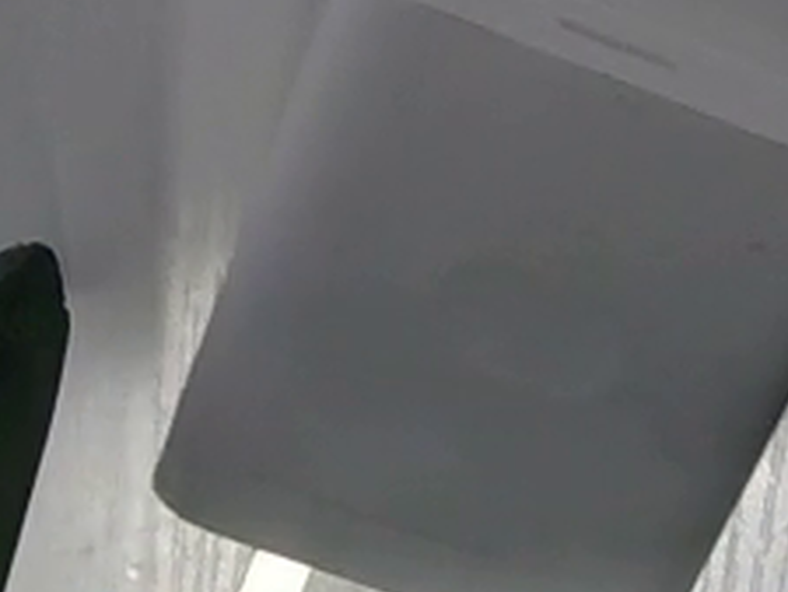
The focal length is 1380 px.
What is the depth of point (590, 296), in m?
0.124
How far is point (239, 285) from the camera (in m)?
0.128
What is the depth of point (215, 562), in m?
0.166
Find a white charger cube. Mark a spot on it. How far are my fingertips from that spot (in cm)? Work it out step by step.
Where the fingertips would meet: pixel (437, 290), depth ≈ 14.9 cm
White charger cube: pixel (565, 211), depth ≈ 12.2 cm
Forward = object depth − fingertip depth = 12.2 − 14.9 = -2.7 cm
Right of the fingertips ≈ 1.2 cm
Down from the fingertips ≈ -1.0 cm
Distance = √(forward² + right² + down²) = √((-2.7)² + 1.2² + (-1.0)²) = 3.1 cm
